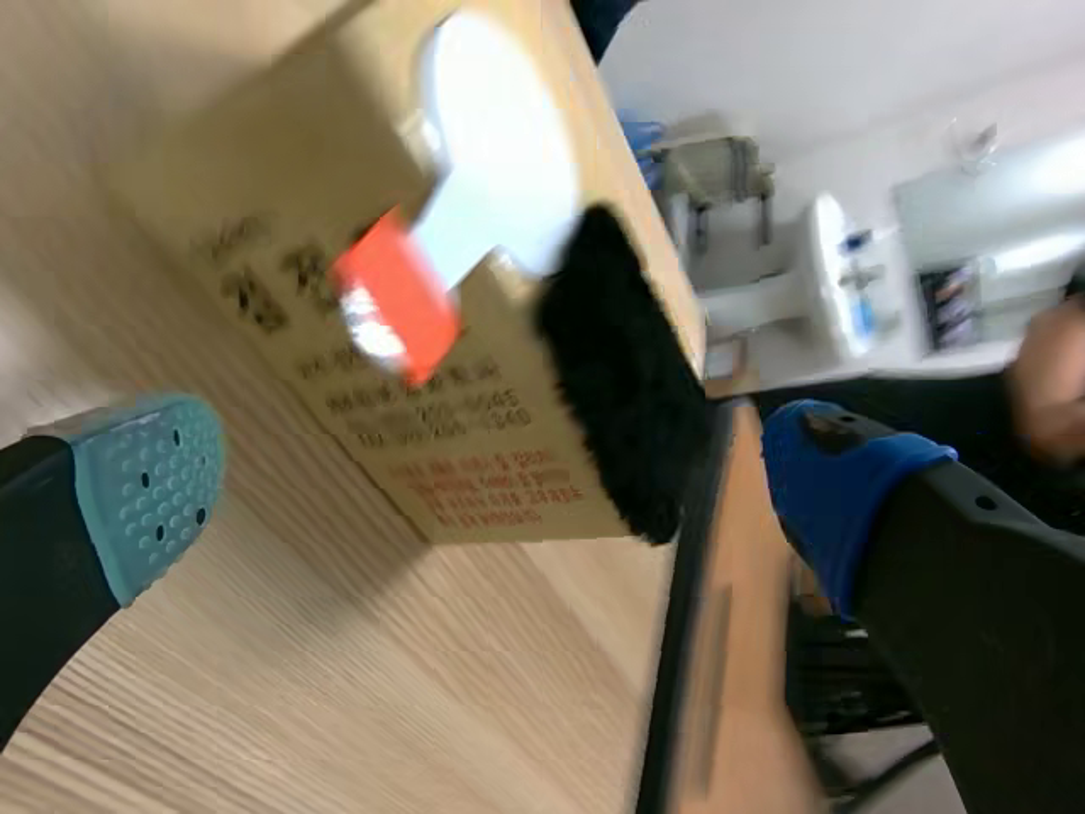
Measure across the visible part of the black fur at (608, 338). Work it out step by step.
Real span ≈ 9.3 cm
Opposite edges: (568, 248), (681, 500)
Apparent span = √((681 − 568)² + (500 − 248)²) = 276 px
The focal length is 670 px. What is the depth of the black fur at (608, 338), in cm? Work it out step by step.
Distance = focal length × real span ÷ apparent span = 670 × 9.3 ÷ 276 = 22.6 cm
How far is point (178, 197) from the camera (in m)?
0.177
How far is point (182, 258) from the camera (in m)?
0.197
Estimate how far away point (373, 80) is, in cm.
15.1
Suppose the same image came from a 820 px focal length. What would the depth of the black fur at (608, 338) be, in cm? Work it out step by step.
Distance = focal length × real span ÷ apparent span = 820 × 9.3 ÷ 276 = 27.6 cm
